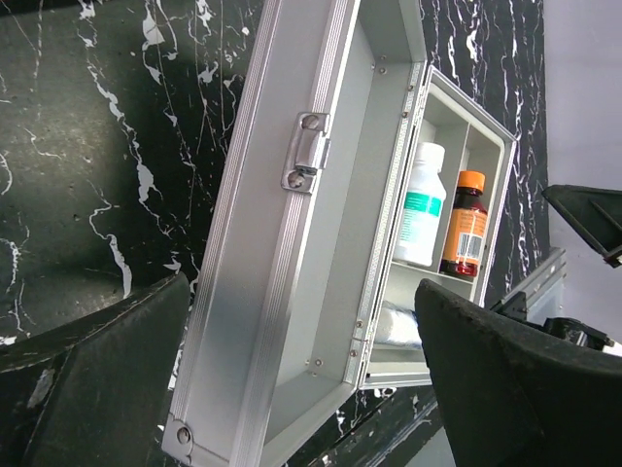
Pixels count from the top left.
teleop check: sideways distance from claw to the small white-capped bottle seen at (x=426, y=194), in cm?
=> Maybe 9.7 cm right.
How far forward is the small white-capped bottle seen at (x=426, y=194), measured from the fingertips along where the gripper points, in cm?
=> About 13.8 cm, forward only.
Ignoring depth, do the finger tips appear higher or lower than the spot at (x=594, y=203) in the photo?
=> In the photo, the finger tips appear lower than the spot at (x=594, y=203).
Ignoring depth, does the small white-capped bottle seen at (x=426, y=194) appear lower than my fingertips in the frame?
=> No.
